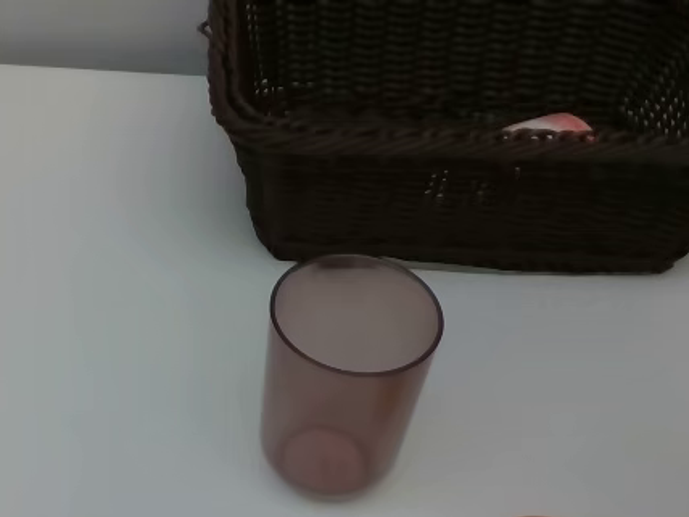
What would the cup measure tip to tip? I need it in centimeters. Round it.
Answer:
11 centimeters
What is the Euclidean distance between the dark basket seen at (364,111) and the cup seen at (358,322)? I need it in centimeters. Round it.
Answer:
26 centimeters
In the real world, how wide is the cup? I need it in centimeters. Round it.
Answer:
6 centimeters
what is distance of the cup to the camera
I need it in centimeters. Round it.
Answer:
44 centimeters
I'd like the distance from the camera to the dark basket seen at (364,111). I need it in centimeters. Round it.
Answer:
65 centimeters
